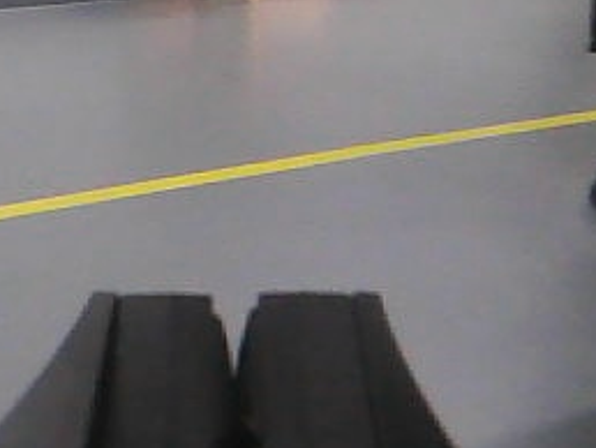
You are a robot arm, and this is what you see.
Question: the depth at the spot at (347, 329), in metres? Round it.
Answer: approx. 0.1 m

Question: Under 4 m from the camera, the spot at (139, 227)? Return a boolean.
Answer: true

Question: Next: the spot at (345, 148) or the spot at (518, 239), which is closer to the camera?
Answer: the spot at (518, 239)

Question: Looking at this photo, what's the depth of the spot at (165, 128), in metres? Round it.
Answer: approx. 2.7 m

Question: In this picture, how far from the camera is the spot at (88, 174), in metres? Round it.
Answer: approx. 2.4 m

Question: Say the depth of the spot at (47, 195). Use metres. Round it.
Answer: approx. 2.3 m

